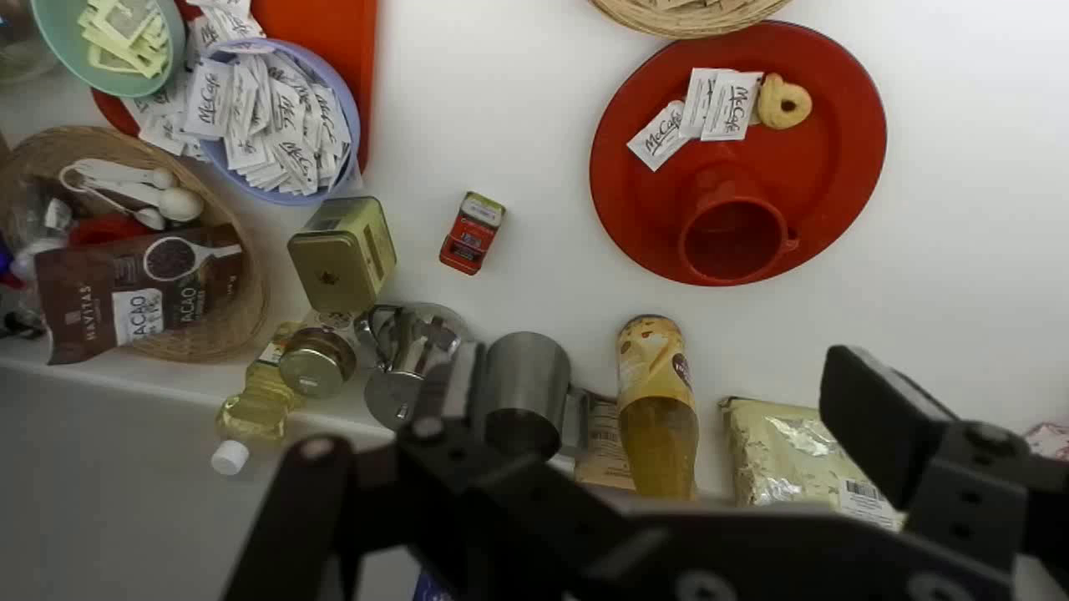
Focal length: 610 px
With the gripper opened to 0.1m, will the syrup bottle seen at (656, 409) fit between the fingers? yes
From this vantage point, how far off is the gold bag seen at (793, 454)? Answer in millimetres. I'd say 704mm.
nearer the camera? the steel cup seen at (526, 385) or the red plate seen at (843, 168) The red plate is the nearer one.
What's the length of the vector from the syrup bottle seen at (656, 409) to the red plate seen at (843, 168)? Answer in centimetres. It's about 27.7cm.
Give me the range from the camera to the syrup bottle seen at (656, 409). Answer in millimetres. The depth is 568mm.
